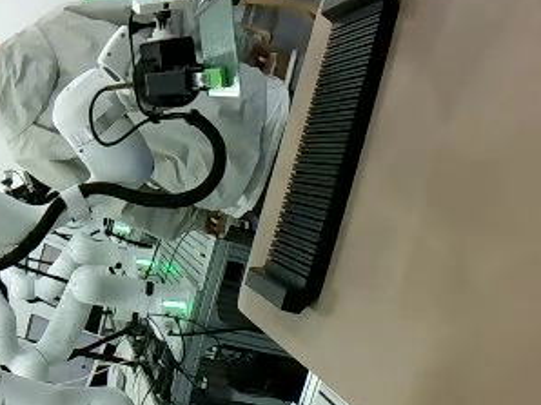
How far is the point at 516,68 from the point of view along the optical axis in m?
0.602

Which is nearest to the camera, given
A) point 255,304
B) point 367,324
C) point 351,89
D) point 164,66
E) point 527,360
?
point 527,360

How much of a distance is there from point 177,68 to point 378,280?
36.0 cm

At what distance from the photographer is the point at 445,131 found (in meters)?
0.696

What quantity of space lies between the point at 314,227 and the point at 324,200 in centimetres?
3.9

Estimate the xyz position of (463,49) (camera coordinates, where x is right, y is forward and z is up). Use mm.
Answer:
(216, 697, 171)

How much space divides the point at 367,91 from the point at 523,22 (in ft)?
0.990

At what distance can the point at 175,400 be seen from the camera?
2.087 meters

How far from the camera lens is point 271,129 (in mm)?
1777

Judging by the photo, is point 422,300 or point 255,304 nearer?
point 422,300

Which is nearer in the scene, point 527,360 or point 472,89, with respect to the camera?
point 527,360

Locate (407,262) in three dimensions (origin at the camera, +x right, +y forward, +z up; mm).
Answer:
(150, 700, -64)

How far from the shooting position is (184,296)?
2161mm

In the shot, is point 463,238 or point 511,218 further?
point 463,238

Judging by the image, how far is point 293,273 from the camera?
90.8 cm

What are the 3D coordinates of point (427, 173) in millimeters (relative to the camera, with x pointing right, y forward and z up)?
(173, 706, 33)

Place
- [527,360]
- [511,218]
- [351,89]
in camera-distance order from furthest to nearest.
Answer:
[351,89]
[511,218]
[527,360]

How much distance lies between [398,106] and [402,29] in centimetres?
12.0

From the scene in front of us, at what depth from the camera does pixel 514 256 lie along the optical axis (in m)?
0.541

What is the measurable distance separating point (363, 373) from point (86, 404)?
492 mm

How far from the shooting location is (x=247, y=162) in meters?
1.759

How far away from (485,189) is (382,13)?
367mm

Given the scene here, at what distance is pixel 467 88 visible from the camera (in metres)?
0.676
